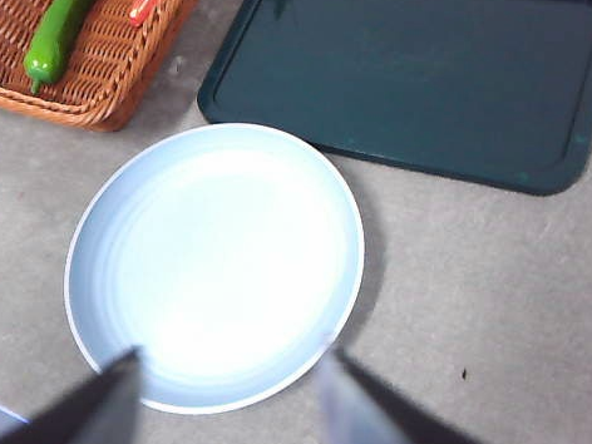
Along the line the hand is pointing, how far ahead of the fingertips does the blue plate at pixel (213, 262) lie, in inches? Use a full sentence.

To be level with the blue plate at pixel (213, 262), the gripper must still advance 9.9 in.

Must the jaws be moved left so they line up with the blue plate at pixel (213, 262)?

yes

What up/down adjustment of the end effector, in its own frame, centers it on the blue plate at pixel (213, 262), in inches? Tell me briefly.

Move the gripper 3.0 in down.

